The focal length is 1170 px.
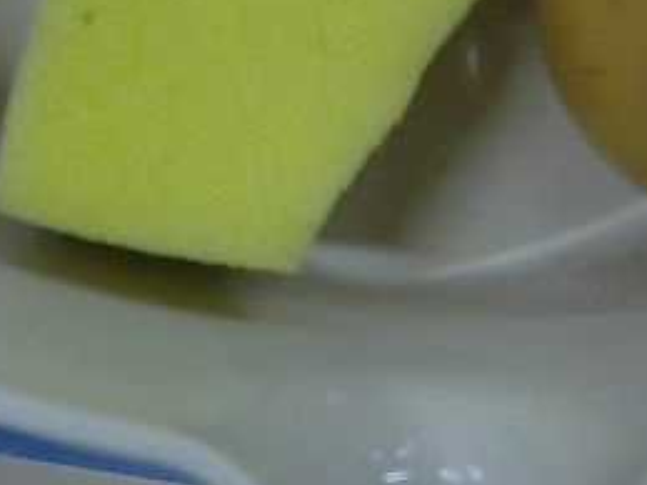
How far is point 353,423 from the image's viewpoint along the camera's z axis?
0.432ft

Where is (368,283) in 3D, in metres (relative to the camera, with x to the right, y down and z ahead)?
(0.006, 0.006, 0.168)

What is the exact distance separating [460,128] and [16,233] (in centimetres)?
6.4

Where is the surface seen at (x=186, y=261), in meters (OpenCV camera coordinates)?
(-0.020, 0.003, 0.168)

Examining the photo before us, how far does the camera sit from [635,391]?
137 mm

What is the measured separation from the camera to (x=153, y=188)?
0.146 metres

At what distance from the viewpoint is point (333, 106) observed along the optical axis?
0.472 ft

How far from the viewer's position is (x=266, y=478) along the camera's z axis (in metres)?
0.120

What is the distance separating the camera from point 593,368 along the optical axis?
0.144m

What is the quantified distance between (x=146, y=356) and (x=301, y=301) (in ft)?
0.094

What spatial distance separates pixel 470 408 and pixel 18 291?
58 millimetres

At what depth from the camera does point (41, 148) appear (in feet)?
0.472

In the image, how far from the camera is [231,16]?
0.459 ft

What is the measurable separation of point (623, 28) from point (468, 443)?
0.056 metres

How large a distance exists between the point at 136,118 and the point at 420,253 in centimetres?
4.9

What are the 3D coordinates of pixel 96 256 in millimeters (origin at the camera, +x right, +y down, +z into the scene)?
(-31, 2, 163)

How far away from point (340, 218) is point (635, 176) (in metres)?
0.042

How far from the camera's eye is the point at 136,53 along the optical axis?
14.1 cm
